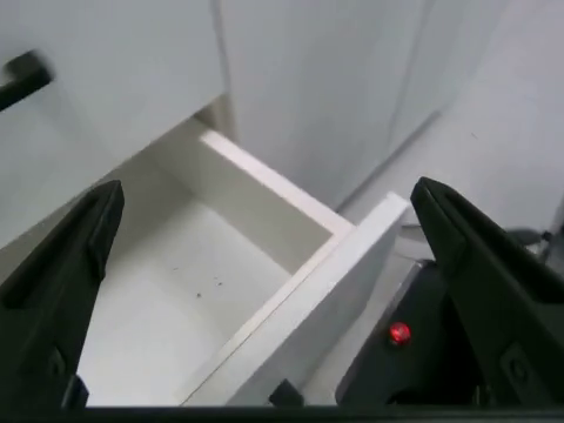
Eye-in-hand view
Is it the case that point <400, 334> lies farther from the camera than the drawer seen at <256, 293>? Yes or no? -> yes
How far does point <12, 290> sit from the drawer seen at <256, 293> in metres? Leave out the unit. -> 0.368
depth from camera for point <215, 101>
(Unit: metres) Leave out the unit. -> 0.360
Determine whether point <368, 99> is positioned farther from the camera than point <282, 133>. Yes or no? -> yes
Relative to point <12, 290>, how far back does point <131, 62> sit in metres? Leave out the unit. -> 0.192
